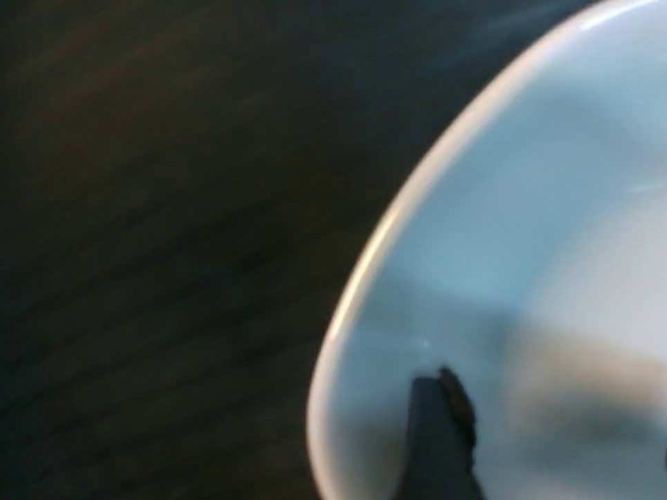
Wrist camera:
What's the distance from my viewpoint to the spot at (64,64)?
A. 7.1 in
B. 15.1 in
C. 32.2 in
A.
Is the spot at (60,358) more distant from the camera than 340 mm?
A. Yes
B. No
B.
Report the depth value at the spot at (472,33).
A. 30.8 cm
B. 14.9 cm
B.
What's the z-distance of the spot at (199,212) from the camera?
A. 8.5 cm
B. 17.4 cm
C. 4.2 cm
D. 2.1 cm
B.
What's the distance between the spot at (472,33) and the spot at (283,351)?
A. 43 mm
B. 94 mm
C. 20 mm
B.
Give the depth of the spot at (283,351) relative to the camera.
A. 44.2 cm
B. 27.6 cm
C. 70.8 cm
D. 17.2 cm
D.
